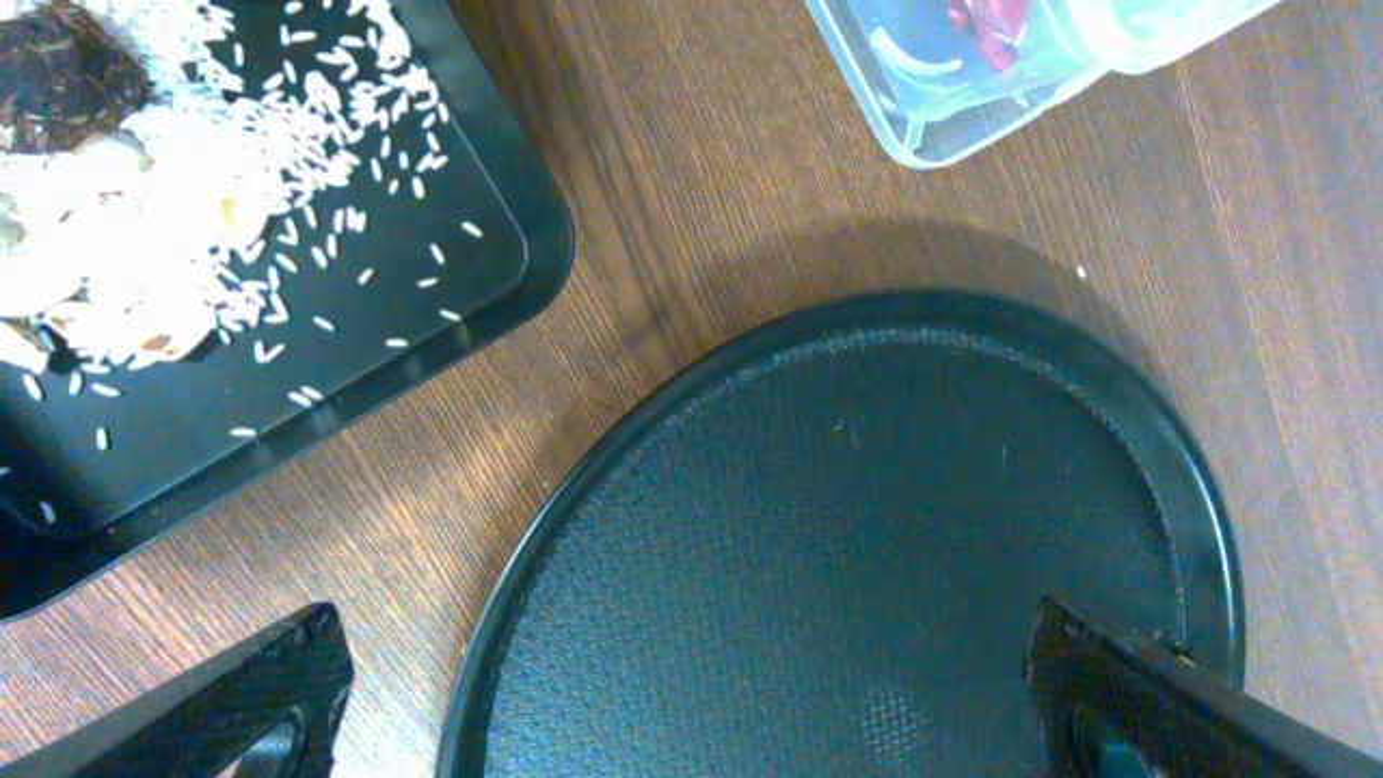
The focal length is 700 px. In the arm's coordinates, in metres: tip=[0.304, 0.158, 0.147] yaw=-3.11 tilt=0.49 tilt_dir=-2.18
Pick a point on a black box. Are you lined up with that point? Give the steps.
Black box: pixel (467, 258)
Spot straight below the gripper: (555, 456)
Offset right in the picture ≈ -0.028 m
Offset up in the picture ≈ 0.067 m
Picture right, in the arm's axes = (cos(yaw), sin(yaw)) = (cos(-3.11), sin(-3.11)) = (-1.000, -0.032)
Picture up, in the arm's axes = (-sin(yaw), cos(yaw)) = (0.032, -1.000)
Move = offset right · picture right + offset up · picture up = -0.028 · (-1.000, -0.032) + 0.067 · (0.032, -1.000) = (0.030, -0.066) m
Target = tip + move = (0.304, 0.158) + (0.030, -0.066) = (0.334, 0.092) m
Distance to move = √(0.030² + (-0.066)²) = 0.072 m
Lined up (within 0.02 m)? 0.072 ≥ 0.02, so no
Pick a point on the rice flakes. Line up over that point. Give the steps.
Rice flakes: pixel (195, 150)
Spot straight below the gripper: (555, 456)
Offset right in the picture ≈ -0.102 m
Offset up in the picture ≈ 0.093 m
Picture right, in the arm's axes = (cos(yaw), sin(yaw)) = (cos(-3.11), sin(-3.11)) = (-1.000, -0.032)
Picture up, in the arm's axes = (-sin(yaw), cos(yaw)) = (0.032, -1.000)
Move = offset right · picture right + offset up · picture up = -0.102 · (-1.000, -0.032) + 0.093 · (0.032, -1.000) = (0.105, -0.090) m
Target = tip + move = (0.304, 0.158) + (0.105, -0.090) = (0.409, 0.068) m
Distance to move = √(0.105² + (-0.090)²) = 0.138 m
Lined up before the move (within 0.02 m)? 0.138 ≥ 0.02, so no
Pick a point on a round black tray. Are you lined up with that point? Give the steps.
Round black tray: pixel (867, 539)
Spot straight below the gripper: (555, 456)
Offset right in the picture ≈ 0.124 m
Offset up in the picture ≈ -0.038 m
Picture right, in the arm's axes = (cos(yaw), sin(yaw)) = (cos(-3.11), sin(-3.11)) = (-1.000, -0.032)
Picture up, in the arm's axes = (-sin(yaw), cos(yaw)) = (0.032, -1.000)
Move = offset right · picture right + offset up · picture up = 0.124 · (-1.000, -0.032) + (-0.038) · (0.032, -1.000) = (-0.125, 0.034) m
Target = tip + move = (0.304, 0.158) + (-0.125, 0.034) = (0.179, 0.192) m
Distance to move = √((-0.125)² + 0.034²) = 0.130 m
Lined up (within 0.02 m)? 0.130 ≥ 0.02, so no
